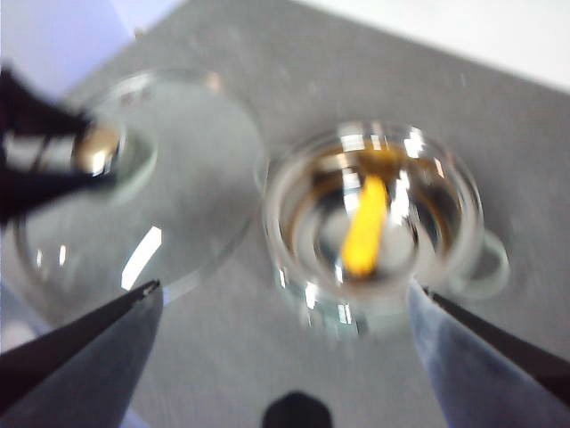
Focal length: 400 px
How far left or right should I steer the arm to line up with the yellow corn at [365, 227]? 3.5 inches right.
